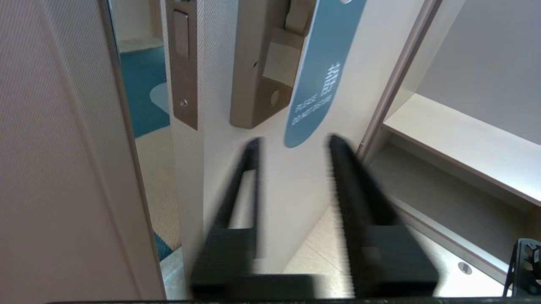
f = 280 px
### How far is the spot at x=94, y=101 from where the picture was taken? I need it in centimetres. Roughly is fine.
26 cm

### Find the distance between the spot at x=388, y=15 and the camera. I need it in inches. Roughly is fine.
24 in

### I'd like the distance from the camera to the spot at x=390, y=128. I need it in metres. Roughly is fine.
1.16 m

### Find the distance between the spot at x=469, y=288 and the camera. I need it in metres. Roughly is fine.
1.08 m

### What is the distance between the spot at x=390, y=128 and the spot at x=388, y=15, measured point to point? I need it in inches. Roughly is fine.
25 in

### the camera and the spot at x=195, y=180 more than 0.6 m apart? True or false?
false

